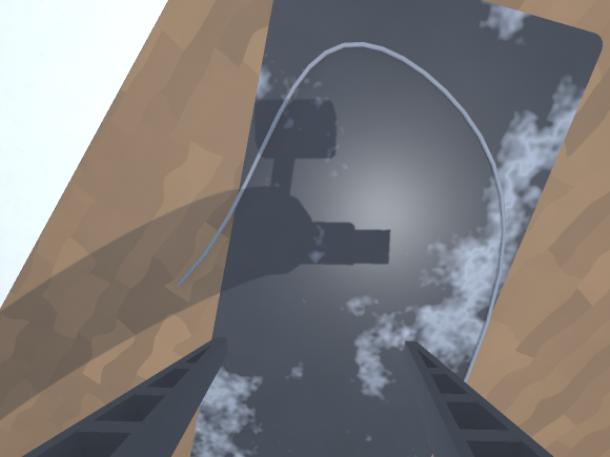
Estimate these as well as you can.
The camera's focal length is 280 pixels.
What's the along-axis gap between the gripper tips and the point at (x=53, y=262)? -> 12.1 cm.
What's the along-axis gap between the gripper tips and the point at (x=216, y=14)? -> 12.0 cm.
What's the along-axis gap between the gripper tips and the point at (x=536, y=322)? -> 11.3 cm.
